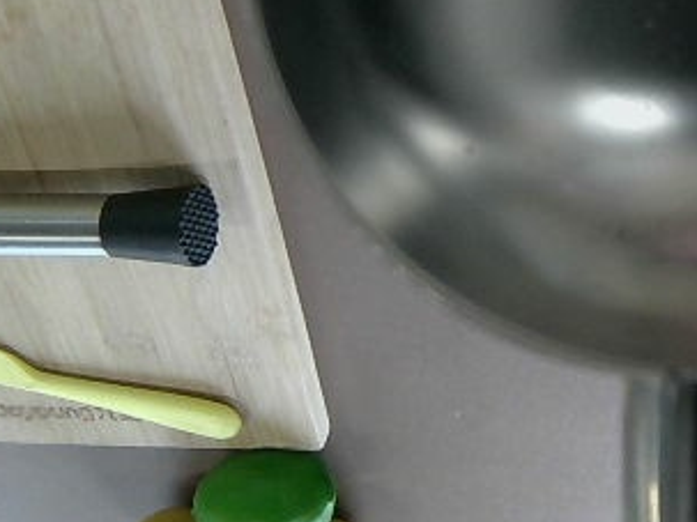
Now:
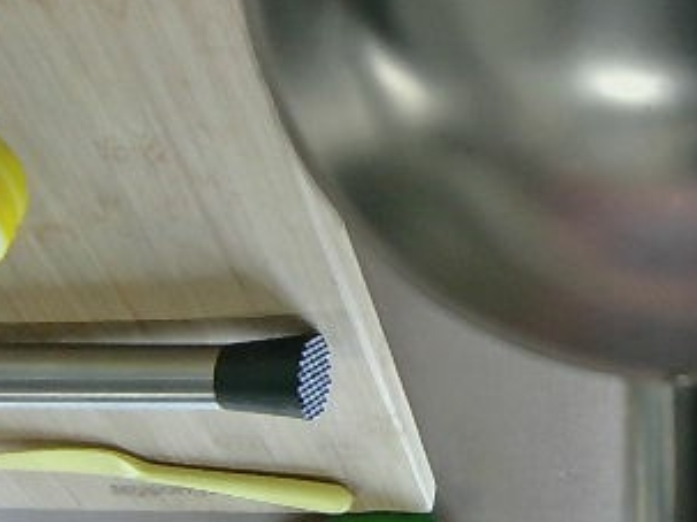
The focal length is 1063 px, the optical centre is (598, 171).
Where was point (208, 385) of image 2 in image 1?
[93, 225]
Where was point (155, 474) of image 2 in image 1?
[45, 383]
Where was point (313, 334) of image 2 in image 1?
[202, 187]
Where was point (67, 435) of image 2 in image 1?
out of view
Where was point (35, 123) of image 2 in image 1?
out of view
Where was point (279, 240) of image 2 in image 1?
[173, 67]
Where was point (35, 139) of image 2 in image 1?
out of view
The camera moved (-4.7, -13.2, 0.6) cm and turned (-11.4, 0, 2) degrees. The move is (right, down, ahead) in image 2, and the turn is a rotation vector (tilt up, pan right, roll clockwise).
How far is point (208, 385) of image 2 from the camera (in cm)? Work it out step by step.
Same point in image 1: (93, 225)
Lens distortion: small
With the camera's turn undone = (93, 225) rotated by (11.4, 0, -2) degrees = (87, 30)
Parallax in y = 30 − 385 = -355 px
Pixels from centre = 30 − 171 = -141 px
Depth = (focal length × move down − pixels from centre × move ahead) ÷ parallax = (1063 × (-13.2) − (-141) × 0.6) ÷ (-355) = (-14031.6 − (-84.6)) ÷ (-355) = -13947 ÷ (-355) = 39.3 cm
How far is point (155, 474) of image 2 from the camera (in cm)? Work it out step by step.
Same point in image 1: (45, 383)
Lens distortion: small
With the camera's turn undone = (45, 383) rotated by (11.4, 0, -2) degrees = (61, 187)
Parallax in y = 187 − 474 = -287 px
Pixels from centre = 187 − 171 = 16 px
Depth = (focal length × move down − pixels from centre × move ahead) ÷ parallax = (1063 × (-13.2) − 16 × 0.6) ÷ (-287) = (-14031.6 − 9.6) ÷ (-287) = -14041.2 ÷ (-287) = 48.9 cm
